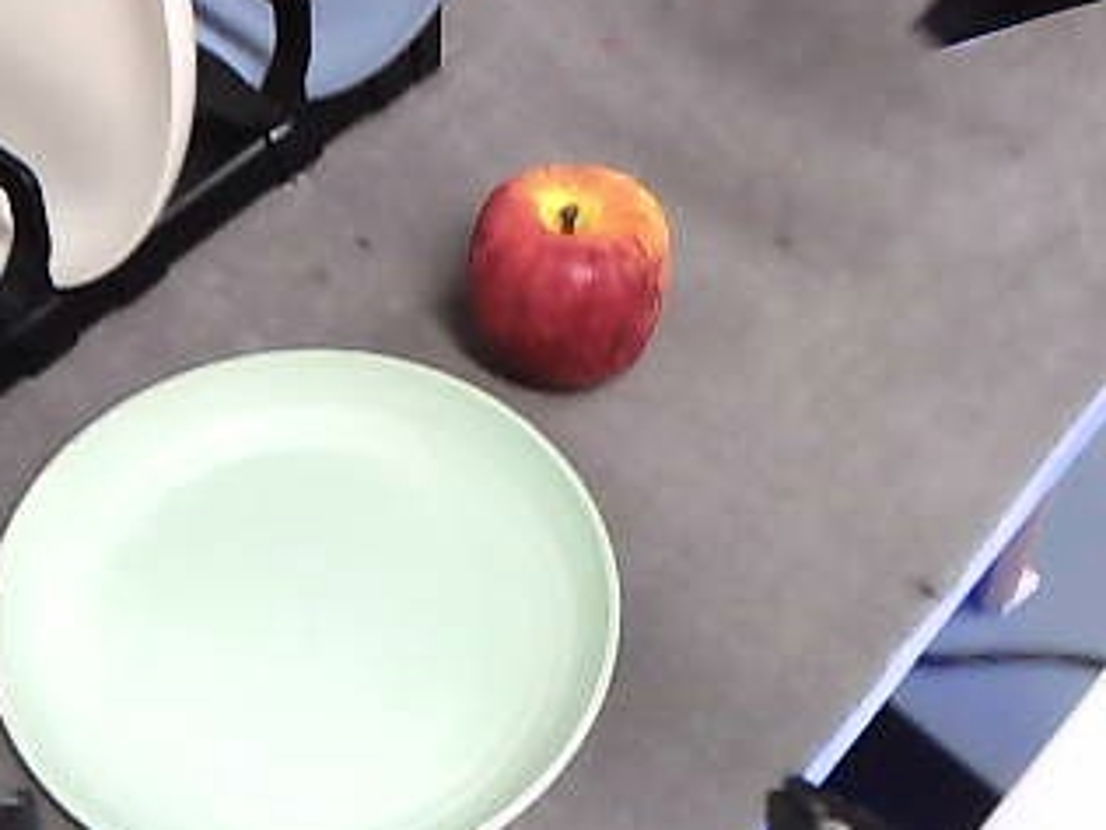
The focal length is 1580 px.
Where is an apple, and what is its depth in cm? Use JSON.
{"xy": [572, 236], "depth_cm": 53.3}
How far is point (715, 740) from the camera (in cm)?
49.8
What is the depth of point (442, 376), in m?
0.55
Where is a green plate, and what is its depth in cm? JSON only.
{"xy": [306, 600], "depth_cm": 52.2}
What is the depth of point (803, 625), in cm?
52.3
